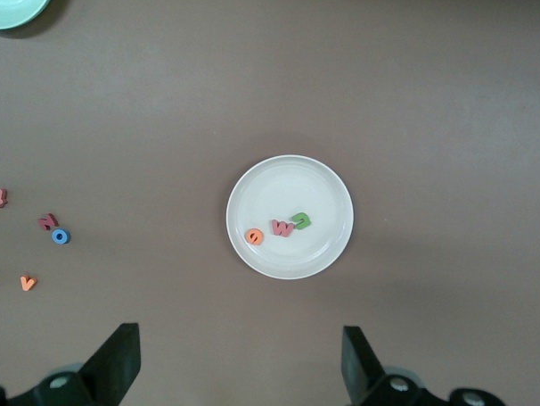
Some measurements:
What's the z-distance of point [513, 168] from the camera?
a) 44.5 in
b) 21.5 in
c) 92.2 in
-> b
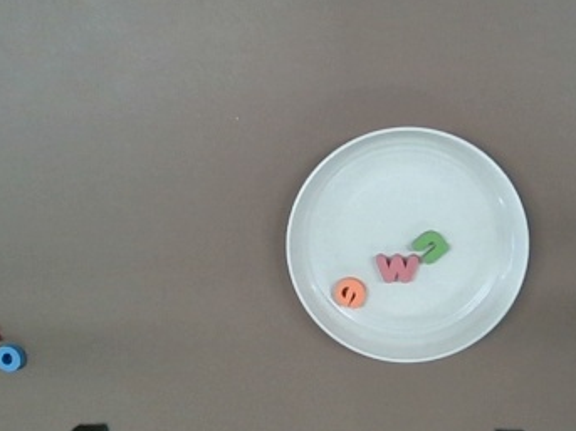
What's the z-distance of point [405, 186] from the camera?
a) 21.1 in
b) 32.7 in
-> a
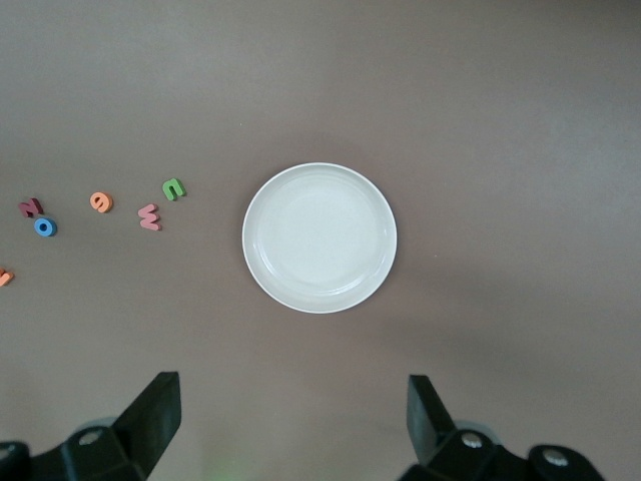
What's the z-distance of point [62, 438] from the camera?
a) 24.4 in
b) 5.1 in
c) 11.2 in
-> a
